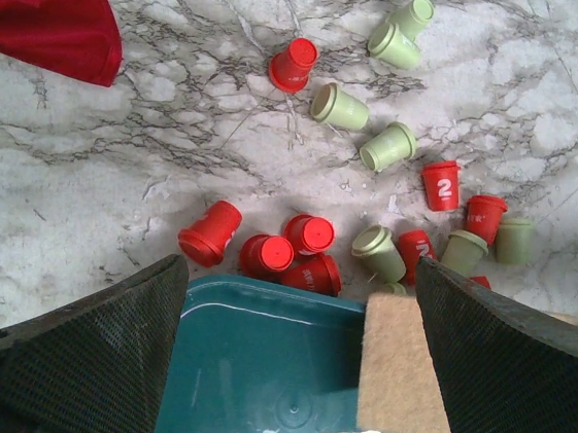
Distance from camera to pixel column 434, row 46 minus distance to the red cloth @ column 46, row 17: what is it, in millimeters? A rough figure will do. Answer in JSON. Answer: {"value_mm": 122}
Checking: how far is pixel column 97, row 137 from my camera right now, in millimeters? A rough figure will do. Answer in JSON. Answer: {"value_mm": 302}
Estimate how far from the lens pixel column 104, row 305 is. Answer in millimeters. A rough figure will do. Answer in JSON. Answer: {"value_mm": 96}
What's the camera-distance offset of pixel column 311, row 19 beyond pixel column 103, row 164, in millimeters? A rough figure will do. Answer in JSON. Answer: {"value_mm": 76}
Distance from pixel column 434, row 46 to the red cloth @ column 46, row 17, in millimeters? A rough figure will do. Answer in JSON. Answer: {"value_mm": 349}
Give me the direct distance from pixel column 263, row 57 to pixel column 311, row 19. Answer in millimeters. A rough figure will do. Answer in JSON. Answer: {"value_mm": 67}
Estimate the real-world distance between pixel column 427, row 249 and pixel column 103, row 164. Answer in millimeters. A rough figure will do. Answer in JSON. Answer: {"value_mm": 263}
